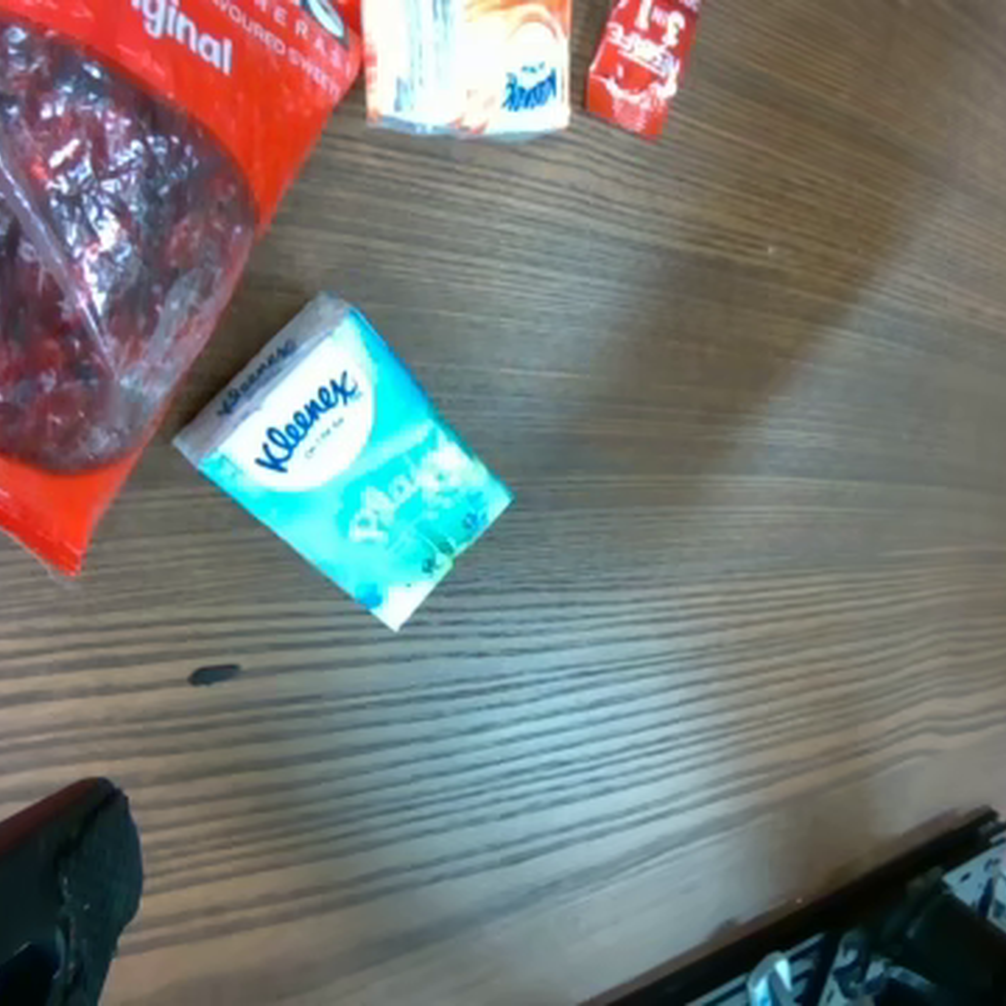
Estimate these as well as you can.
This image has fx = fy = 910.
If the robot picked up the red packet at pixel (x=641, y=54), it would carry it to the teal tissue pack at pixel (x=325, y=445) by moving it to the left in the frame.
the on-screen vertical direction for getting the teal tissue pack at pixel (x=325, y=445) to the red packet at pixel (x=641, y=54) is up
